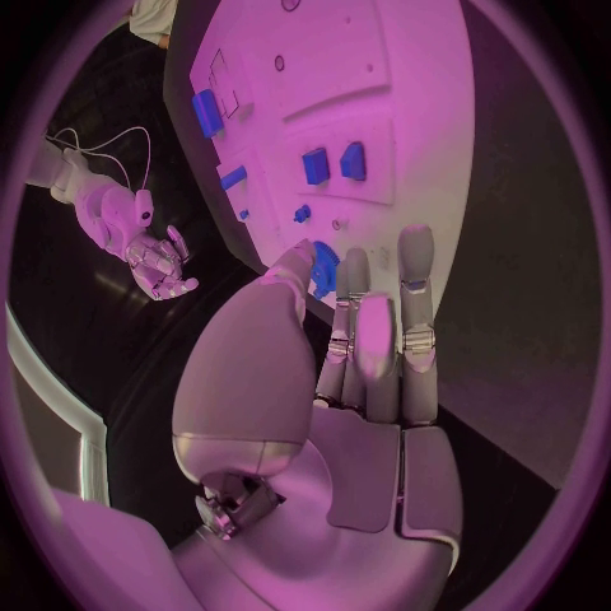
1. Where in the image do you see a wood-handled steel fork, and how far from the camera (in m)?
I don't see the wood-handled steel fork anywhere in the frame.
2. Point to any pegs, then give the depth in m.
[355, 162], 0.100 m
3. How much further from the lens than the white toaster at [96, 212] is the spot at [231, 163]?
This image doesn't seem to have a white toaster in it.
